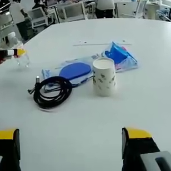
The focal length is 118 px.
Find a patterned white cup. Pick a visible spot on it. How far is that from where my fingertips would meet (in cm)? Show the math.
Where the fingertips would meet: pixel (79, 128), depth ≈ 12.8 cm
Patterned white cup: pixel (104, 76), depth ≈ 26.3 cm
Ahead = object depth − fingertip depth = 26.3 − 12.8 = 13.5 cm
Right of the fingertips ≈ 6.8 cm
Down from the fingertips ≈ -6.4 cm
Straight-line distance = √(ahead² + right² + down²) = √(13.5² + 6.8² + (-6.4)²) = 16.4 cm
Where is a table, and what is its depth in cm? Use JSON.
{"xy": [168, 93], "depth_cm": 23.2}
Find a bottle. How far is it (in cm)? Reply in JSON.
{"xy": [21, 57], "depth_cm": 47.9}
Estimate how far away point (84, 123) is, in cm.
24.5
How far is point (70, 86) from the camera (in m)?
0.33
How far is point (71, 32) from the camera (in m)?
0.78
